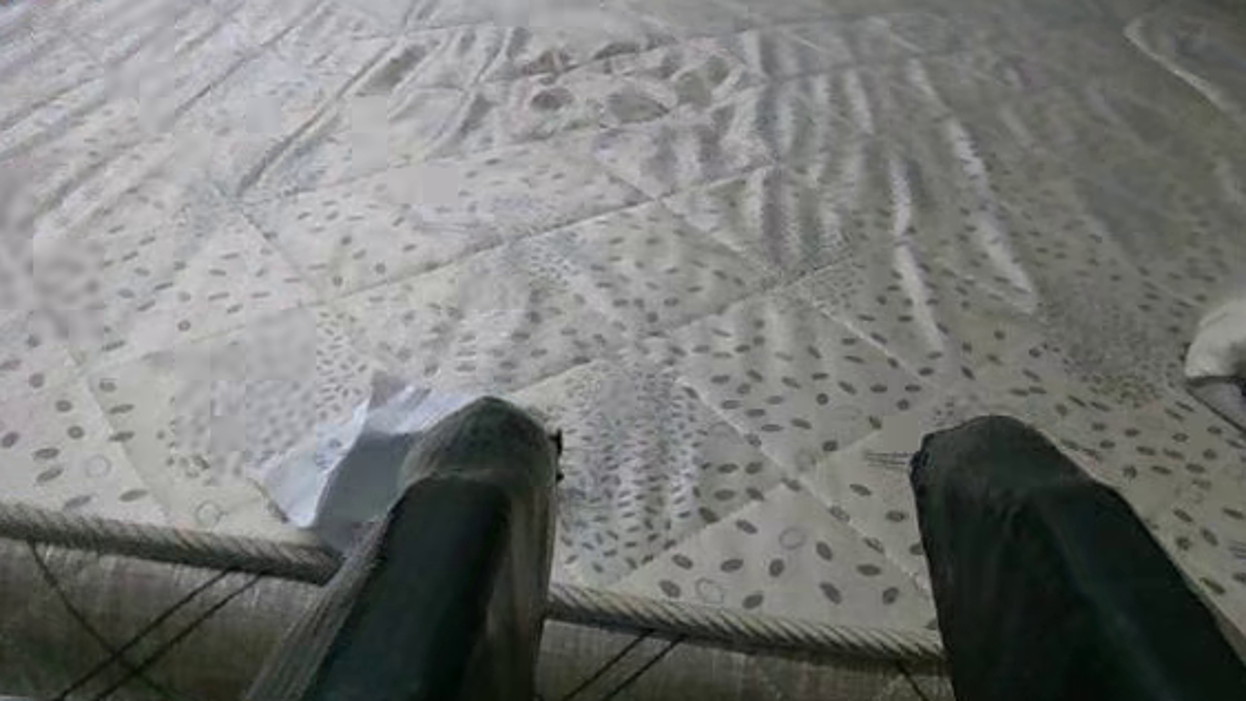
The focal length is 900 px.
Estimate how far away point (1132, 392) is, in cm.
42.9
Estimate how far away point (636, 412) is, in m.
0.38
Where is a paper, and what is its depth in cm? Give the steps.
Location: (357, 458)
Edges: (295, 525), (408, 383)
Apparent size = sqrt((408 - 295)^2 + (525 - 383)^2) = 181 px
Real size ≈ 5.8 cm
Depth = focal length * real size / apparent size = 900 * 5.8 / 181 = 28.8 cm
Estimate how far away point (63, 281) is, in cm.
40.4
